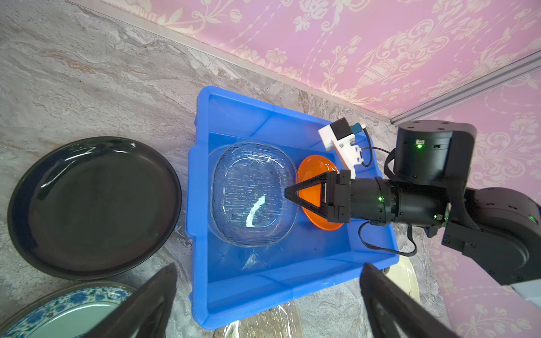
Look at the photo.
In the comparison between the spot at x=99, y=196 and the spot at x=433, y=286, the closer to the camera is the spot at x=99, y=196.
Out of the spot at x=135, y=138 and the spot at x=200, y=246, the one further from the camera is the spot at x=135, y=138.
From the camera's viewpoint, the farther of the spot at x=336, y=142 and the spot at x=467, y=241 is the spot at x=336, y=142.
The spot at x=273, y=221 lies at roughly 0.32 meters from the camera.
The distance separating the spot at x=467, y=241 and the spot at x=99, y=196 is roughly 0.41 meters.
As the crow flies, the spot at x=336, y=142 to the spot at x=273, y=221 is 0.16 meters.
